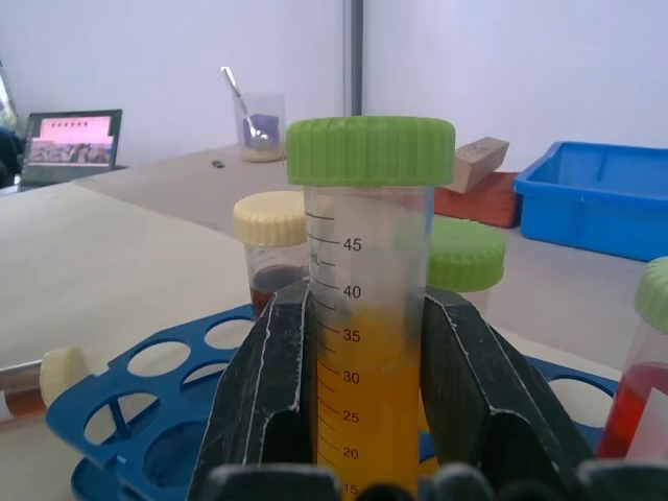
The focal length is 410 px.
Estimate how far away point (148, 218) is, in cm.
48.1
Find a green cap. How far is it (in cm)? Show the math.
Location: (353, 150)
Opposite edges: (287, 150), (453, 150)
Apparent size = 453 - 287 = 166 px
Actual size ≈ 3.1 cm
Depth = focal length · actual size / apparent size = 410 · 3.1 / 166 = 7.7 cm
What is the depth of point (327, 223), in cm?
7.7
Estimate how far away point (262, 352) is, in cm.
6.6
